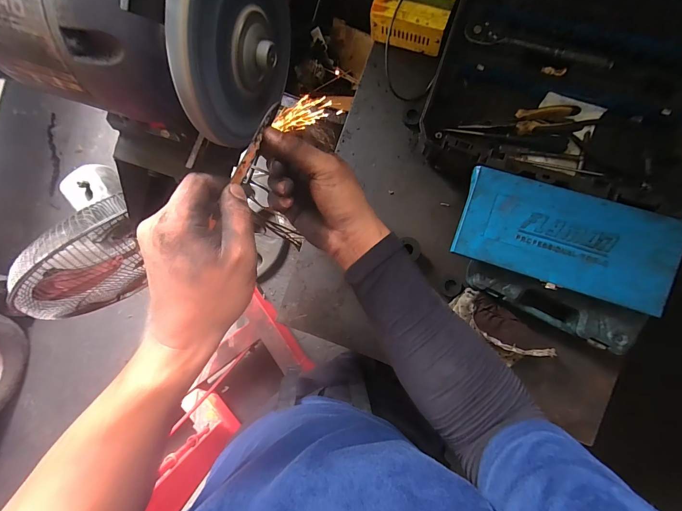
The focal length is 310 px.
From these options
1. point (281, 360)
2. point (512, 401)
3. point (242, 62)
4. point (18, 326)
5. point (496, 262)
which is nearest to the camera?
point (242, 62)

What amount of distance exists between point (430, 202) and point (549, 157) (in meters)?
0.226

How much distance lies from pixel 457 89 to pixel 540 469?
1.943ft

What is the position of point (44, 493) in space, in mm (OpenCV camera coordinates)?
(-216, 173, 229)

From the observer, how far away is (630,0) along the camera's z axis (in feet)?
1.522

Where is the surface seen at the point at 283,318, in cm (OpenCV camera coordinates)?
(-11.7, 12.6, 63.3)

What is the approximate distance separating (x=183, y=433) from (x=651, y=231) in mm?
1489

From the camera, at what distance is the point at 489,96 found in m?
0.586

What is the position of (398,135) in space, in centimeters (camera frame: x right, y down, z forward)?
(11.4, -23.7, 62.2)

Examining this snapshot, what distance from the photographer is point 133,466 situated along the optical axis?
0.248 meters

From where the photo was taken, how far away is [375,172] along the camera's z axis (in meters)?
0.625

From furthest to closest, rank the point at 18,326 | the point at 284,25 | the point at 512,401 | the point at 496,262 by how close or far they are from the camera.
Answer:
the point at 18,326
the point at 496,262
the point at 512,401
the point at 284,25

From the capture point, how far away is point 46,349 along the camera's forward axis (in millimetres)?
1671

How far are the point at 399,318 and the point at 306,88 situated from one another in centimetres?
103.1

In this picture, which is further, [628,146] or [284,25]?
[628,146]

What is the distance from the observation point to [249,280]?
0.254m

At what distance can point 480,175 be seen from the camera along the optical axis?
1.693 feet

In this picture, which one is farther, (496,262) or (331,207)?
(496,262)

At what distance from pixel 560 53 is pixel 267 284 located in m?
1.253

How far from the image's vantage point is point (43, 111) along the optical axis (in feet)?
5.853

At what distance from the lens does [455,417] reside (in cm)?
31.0

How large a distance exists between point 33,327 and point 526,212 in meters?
2.193

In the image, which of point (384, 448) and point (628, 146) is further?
point (628, 146)
